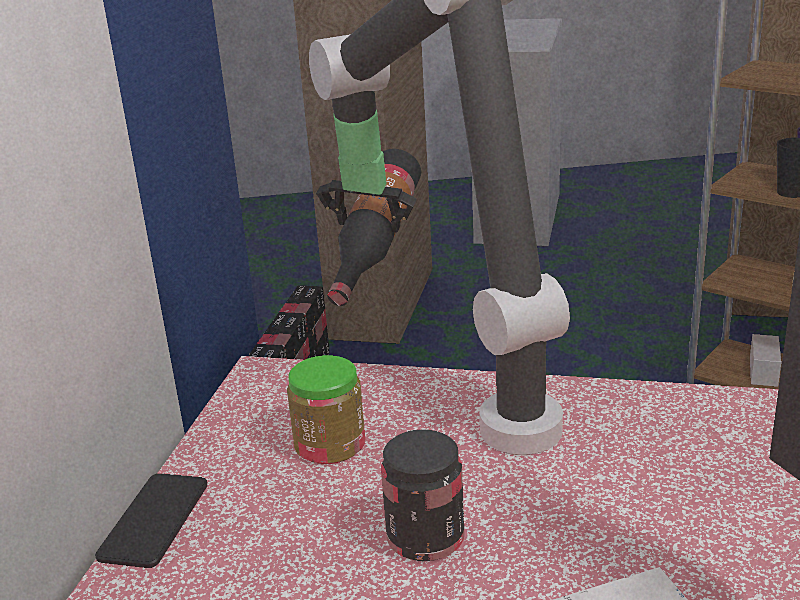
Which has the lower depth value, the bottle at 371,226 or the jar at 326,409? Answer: The jar.
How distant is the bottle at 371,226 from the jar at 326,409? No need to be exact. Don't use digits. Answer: Thirty-nine centimetres.
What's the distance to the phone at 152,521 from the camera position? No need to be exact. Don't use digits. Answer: One hundred six centimetres.
